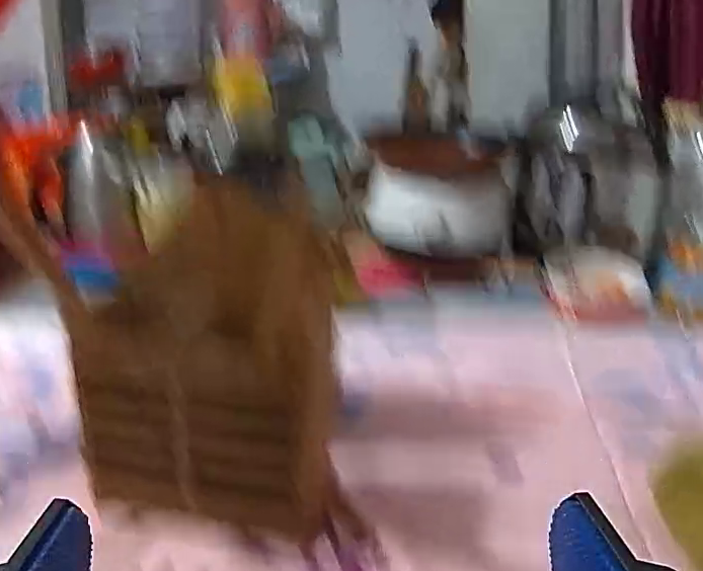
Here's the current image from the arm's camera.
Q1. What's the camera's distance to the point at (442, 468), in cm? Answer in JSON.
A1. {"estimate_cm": 40.5}

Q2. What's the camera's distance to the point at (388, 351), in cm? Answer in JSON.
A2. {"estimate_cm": 59.1}

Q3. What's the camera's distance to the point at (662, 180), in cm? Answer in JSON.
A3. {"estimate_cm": 86.7}

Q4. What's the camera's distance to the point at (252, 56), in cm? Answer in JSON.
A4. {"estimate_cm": 208.0}

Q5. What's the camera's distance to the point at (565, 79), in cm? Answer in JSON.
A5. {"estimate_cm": 213.1}

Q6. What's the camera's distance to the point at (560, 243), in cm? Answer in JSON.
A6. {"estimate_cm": 89.4}

